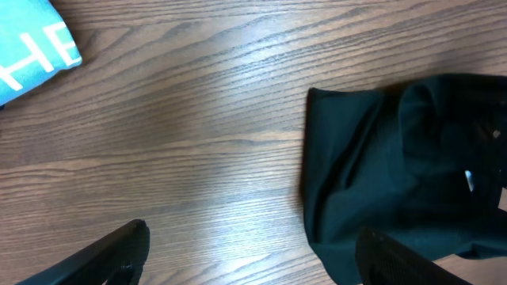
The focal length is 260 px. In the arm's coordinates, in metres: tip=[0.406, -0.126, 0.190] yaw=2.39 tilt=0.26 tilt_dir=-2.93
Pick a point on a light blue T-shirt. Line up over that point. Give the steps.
Light blue T-shirt: pixel (40, 51)
Where the gripper would land: (227, 131)
Error right in the image ≈ -0.138 m
Error up in the image ≈ 0.075 m
Image right, in the arm's axes = (cos(yaw), sin(yaw)) = (cos(2.39), sin(2.39)) = (-0.731, 0.683)
Image up, in the arm's axes = (-sin(yaw), cos(yaw)) = (-0.683, -0.731)
Move = error right · image right + error up · image up = -0.138 · (-0.731, 0.683) + 0.075 · (-0.683, -0.731) = (0.050, -0.149) m
Target = tip + move = (0.406, -0.126) + (0.050, -0.149) = (0.456, -0.275) m
Length of the move = √(0.050² + (-0.149)²) = 0.157 m
Already lined up (within 0.02 m)? 0.157 ≥ 0.02, so no
